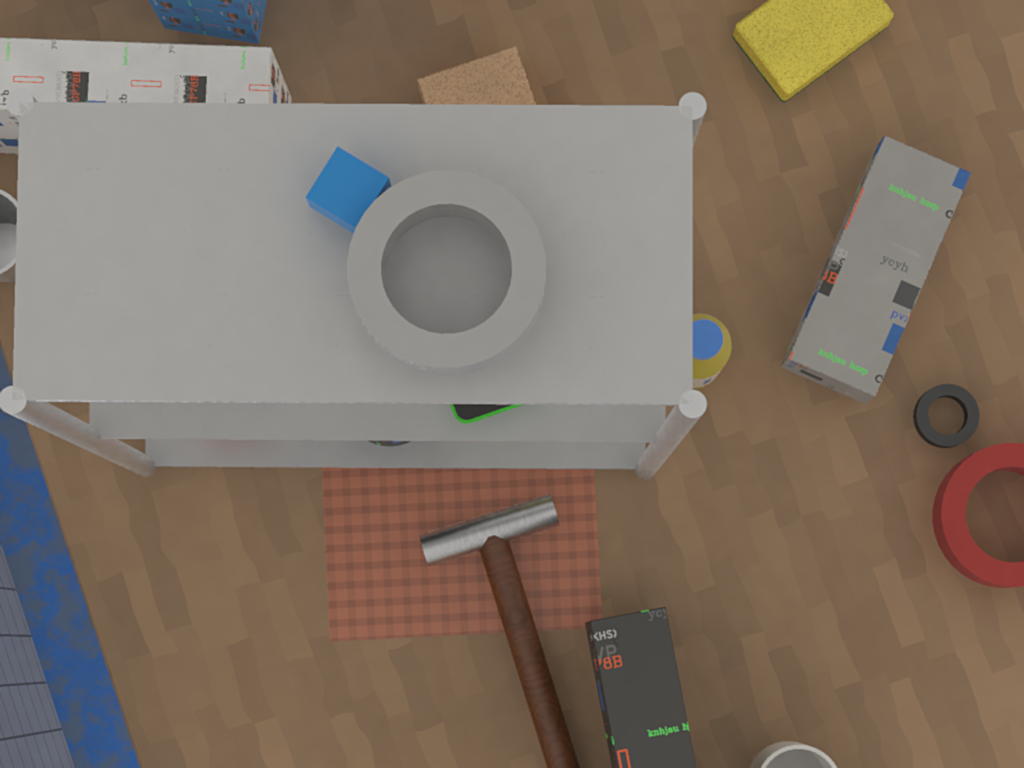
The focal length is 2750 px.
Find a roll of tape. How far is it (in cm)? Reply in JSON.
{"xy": [961, 400], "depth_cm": 220.7}
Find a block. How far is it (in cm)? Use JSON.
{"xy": [346, 189], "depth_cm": 160.4}
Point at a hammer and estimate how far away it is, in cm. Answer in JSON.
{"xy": [513, 607], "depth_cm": 218.5}
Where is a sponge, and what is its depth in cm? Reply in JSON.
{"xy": [806, 38], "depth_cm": 221.5}
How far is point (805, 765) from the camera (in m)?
2.194
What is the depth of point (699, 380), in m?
2.152
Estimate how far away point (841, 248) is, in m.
2.172
